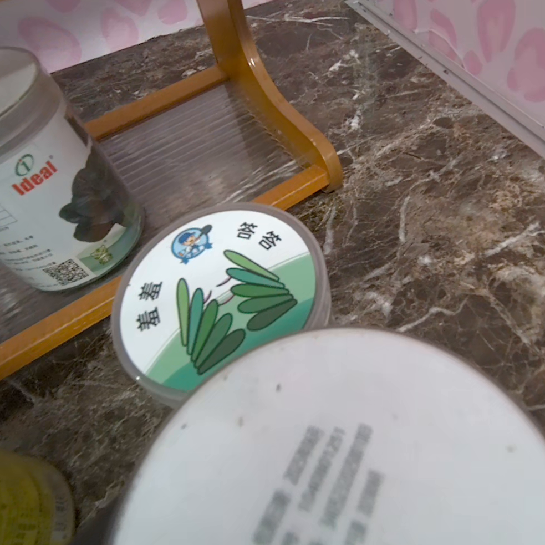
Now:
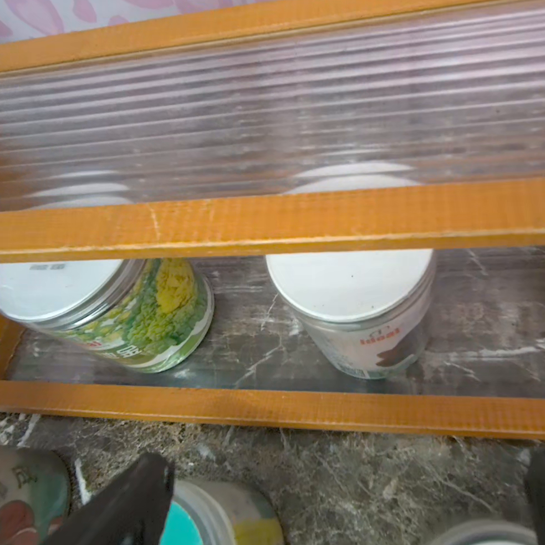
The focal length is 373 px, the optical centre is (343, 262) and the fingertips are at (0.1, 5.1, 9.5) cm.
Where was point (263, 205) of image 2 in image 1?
out of view
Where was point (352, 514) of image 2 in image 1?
[132, 397]
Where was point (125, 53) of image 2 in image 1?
out of view
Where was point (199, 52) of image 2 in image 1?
out of view
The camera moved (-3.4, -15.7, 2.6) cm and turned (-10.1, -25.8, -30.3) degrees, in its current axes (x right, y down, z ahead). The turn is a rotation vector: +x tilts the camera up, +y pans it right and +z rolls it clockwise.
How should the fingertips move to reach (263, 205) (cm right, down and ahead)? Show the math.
In image 1: out of view, so can't triangulate
Depth ≈ 14.2 cm
Right of the camera ≈ -3.0 cm
Down from the camera ≈ -2.0 cm
From the fingertips = (right, down, depth) - fingertips = (-3.0, -2.0, 14.2) - (0.1, 5.1, 9.5) = (-3.1, -7.1, 4.7) cm
Between the fingers? no
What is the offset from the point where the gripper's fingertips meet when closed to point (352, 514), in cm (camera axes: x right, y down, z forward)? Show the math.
In image 1: (132, 397)
Lens distortion: small
Corrected for the turn = (132, 397) rotated by (10.1, 25.8, 30.3) degrees = (300, 251)
Parallax in y = 251 - 514 = -263 px
Pixels from centre = 251 - 262 = -11 px
Depth = (focal length * move down - pixels from centre * move ahead) / parallax = (373 * (-15.7) - (-11) * 2.6) / (-263) = (-5856.1 - (-28.6)) / (-263) = -5827.5 / (-263) = 22.2 cm
Right of the camera ≈ 0.6 cm
Down from the camera ≈ 14.0 cm
From the fingertips = (right, down, depth) - fingertips = (0.6, 14.0, 22.2) - (0.1, 5.1, 9.5) = (0.5, 8.9, 12.7) cm
Between the fingers? no
